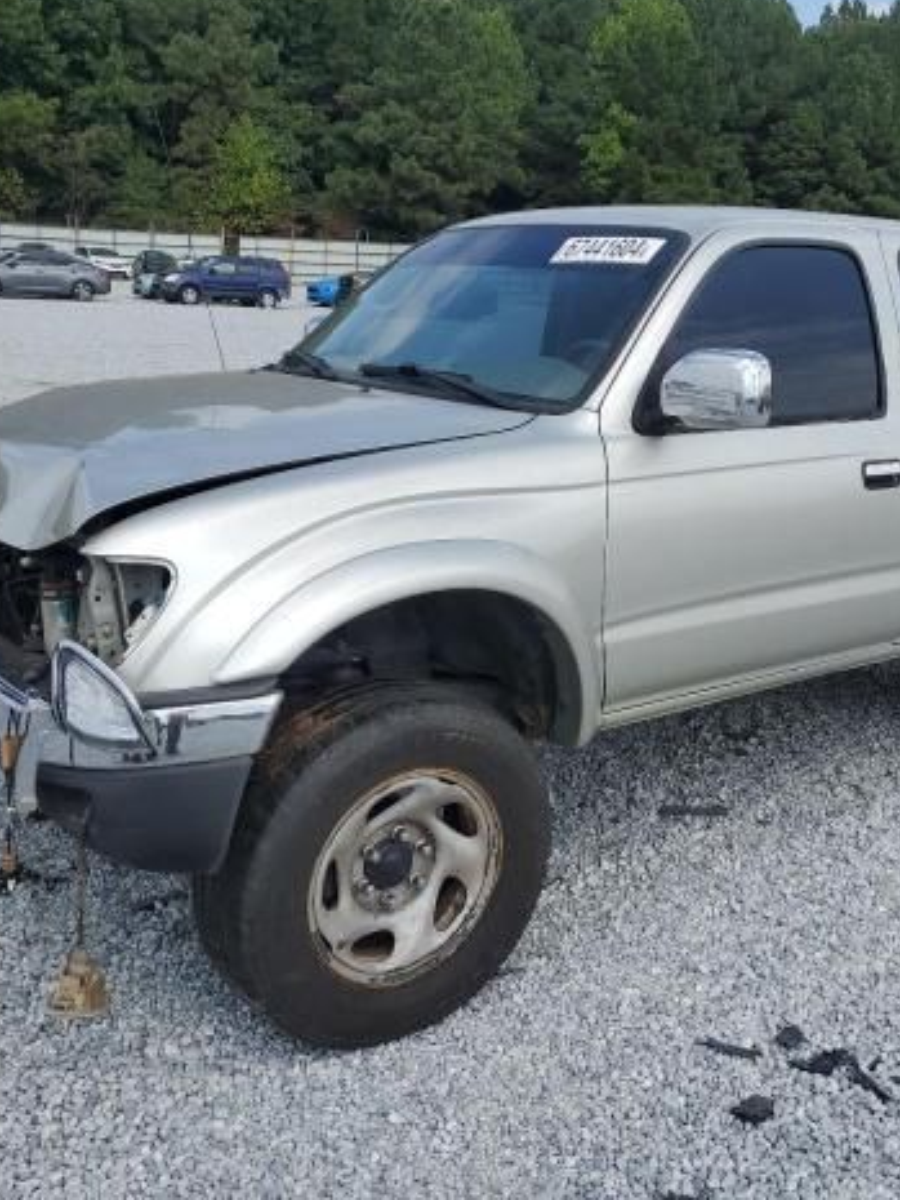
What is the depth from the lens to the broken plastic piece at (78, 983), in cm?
299.6
